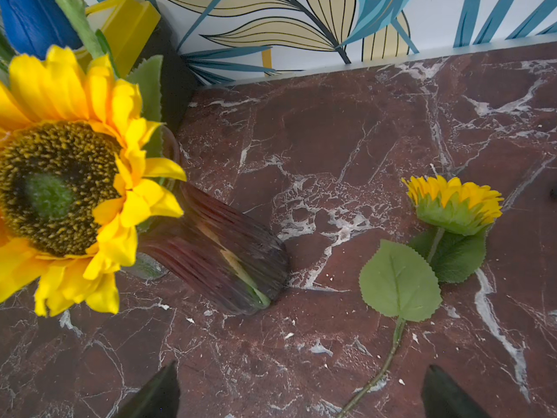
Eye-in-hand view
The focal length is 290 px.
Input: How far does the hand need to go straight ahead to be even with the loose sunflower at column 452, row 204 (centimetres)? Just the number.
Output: 19.0
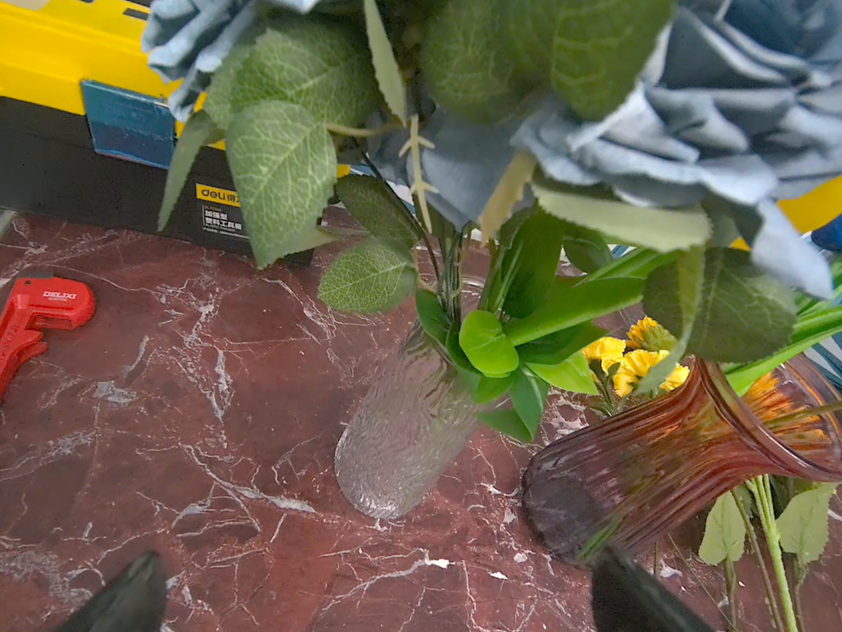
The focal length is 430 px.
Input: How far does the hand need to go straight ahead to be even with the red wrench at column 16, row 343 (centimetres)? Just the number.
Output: 23.2
